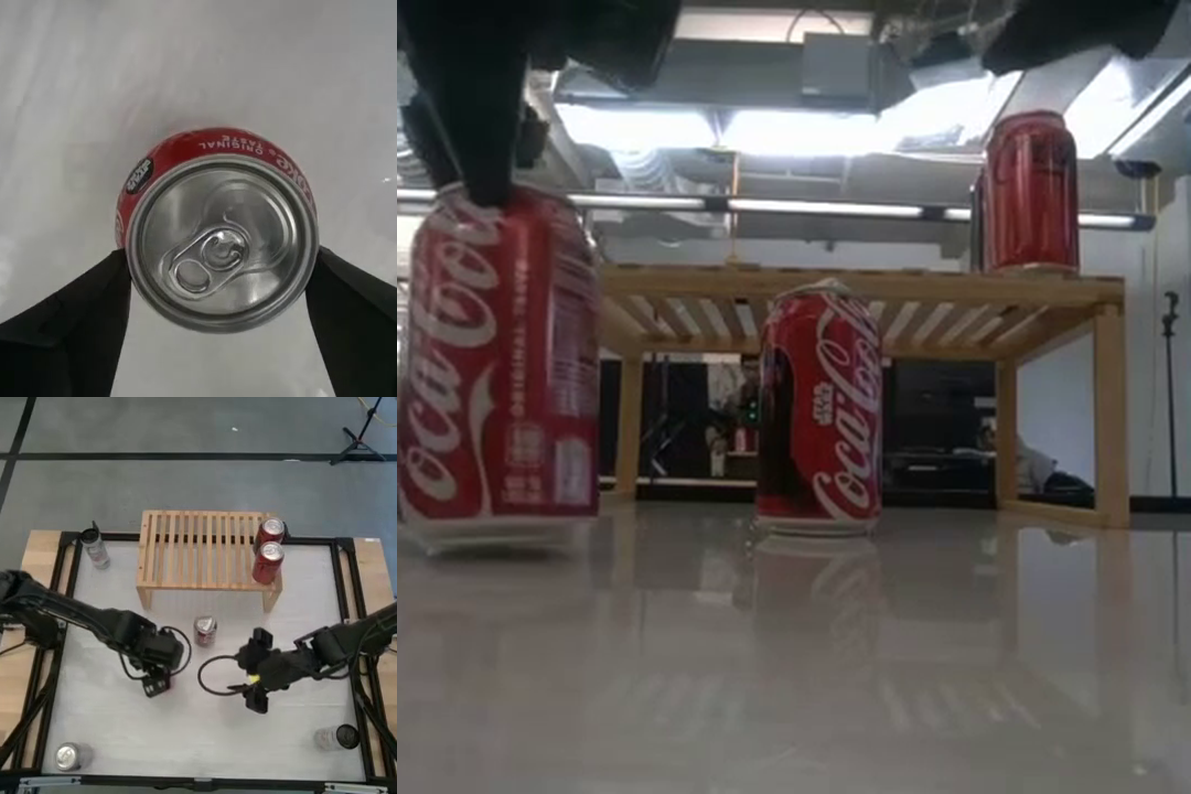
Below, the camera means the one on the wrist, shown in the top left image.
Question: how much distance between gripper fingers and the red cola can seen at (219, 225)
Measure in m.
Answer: 0.021

